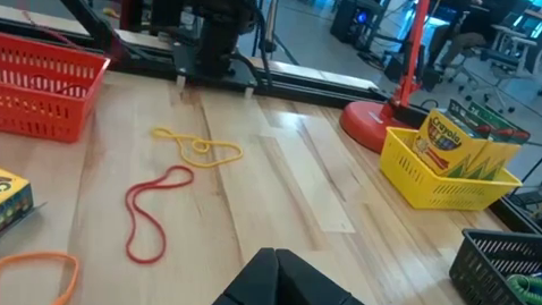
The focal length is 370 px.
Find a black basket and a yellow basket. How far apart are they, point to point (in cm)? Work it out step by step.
Black basket: at (499, 254), depth ≈ 37.1 cm
Yellow basket: at (431, 191), depth ≈ 42.9 cm
Difference across the image ≈ 7.7 cm
Depth difference = 42.9 - 37.1 = 5.8 cm
Straight-line distance = √(difference across the image² + depth difference²) = √(7.7² + 5.8²) = 9.6 cm
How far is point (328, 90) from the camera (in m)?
0.68
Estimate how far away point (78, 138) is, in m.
0.38
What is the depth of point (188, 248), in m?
0.31
